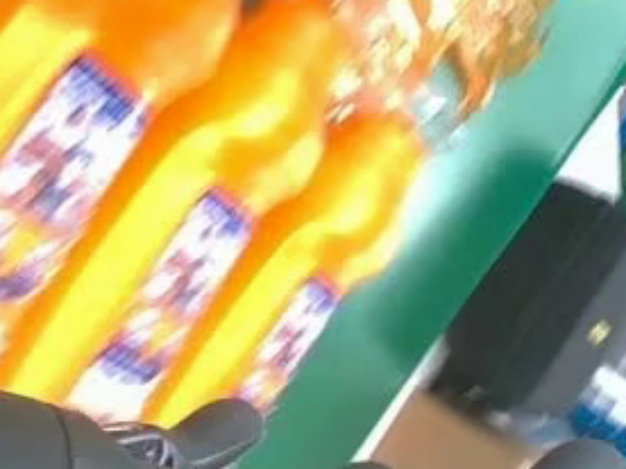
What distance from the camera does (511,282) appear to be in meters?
0.894

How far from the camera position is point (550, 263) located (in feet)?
2.914

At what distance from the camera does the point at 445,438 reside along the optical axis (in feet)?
2.963

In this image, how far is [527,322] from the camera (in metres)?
0.884
